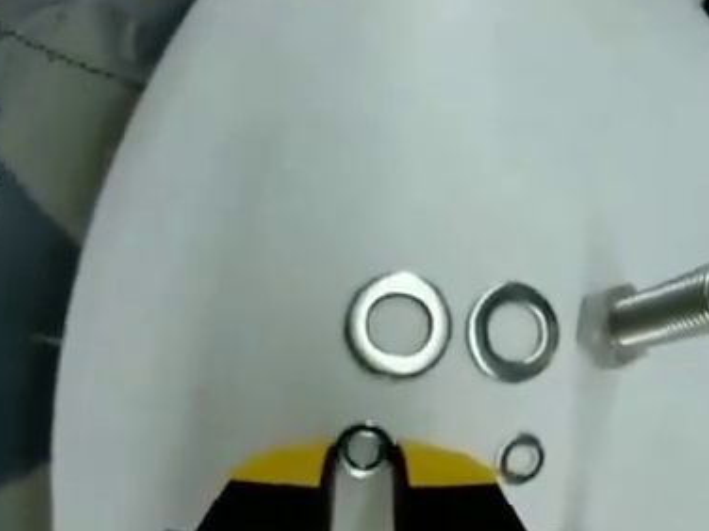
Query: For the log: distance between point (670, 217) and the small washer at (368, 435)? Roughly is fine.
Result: About 7 inches.
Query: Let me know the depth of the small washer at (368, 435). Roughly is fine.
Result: Looks like 5 inches.
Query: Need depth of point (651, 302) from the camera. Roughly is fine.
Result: Somewhere near 4 inches.
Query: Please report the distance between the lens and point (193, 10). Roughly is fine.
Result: The camera is 7 inches from point (193, 10).
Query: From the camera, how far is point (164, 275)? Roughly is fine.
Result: 5 inches.
